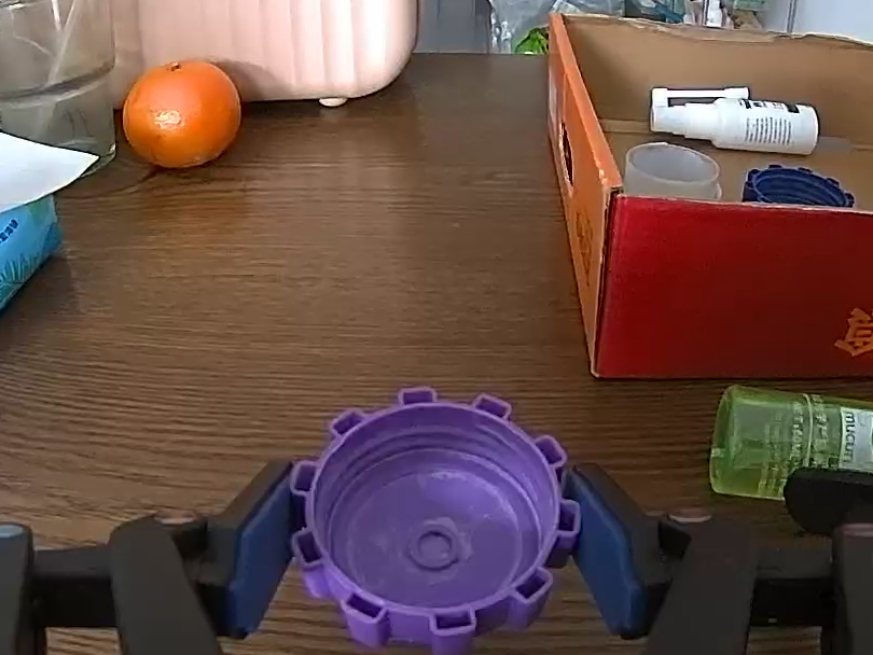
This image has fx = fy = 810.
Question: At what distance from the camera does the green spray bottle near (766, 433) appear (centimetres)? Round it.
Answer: about 21 cm

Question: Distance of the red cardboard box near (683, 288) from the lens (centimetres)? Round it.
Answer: about 25 cm

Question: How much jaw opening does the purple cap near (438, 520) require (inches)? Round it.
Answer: about 2 in

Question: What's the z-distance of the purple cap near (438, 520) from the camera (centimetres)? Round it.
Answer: about 15 cm

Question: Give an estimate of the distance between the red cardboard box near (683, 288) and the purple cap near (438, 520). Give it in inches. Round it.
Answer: about 5 in

